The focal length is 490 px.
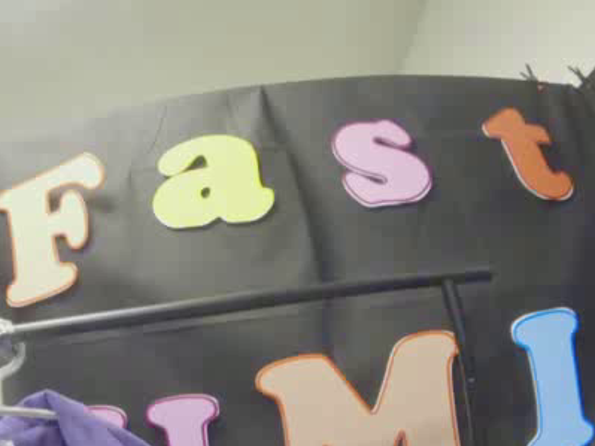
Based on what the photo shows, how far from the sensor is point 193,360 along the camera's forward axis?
72.3 cm

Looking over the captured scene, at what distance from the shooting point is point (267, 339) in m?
0.743

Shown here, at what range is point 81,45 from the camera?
1608 mm

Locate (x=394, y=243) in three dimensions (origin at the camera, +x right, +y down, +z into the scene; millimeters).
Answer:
(176, 34, 860)

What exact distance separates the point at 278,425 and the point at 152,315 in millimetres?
400

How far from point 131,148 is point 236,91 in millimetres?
283

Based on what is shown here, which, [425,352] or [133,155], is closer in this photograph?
[425,352]

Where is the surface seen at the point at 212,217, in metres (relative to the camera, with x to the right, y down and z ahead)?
(-0.153, -0.013, 0.865)

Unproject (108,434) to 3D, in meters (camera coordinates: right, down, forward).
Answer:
(-0.153, 0.199, 0.336)

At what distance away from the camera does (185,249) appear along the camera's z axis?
82.9 cm

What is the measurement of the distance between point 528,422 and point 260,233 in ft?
1.996

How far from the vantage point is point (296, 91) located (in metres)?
1.073

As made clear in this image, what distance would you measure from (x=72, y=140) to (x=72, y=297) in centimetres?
43.3

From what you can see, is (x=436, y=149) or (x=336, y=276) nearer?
(x=336, y=276)

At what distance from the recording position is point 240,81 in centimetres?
124.9

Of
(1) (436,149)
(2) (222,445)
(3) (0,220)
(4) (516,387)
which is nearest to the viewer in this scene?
(2) (222,445)

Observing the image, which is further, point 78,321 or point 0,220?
point 0,220

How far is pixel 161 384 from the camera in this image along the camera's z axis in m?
0.705

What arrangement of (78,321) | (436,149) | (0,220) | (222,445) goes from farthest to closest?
(436,149) > (0,220) > (222,445) > (78,321)

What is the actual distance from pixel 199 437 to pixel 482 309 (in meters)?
0.548

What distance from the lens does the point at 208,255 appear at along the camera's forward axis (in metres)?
0.824

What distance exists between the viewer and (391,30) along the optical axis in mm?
1796

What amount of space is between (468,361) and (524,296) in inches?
17.52
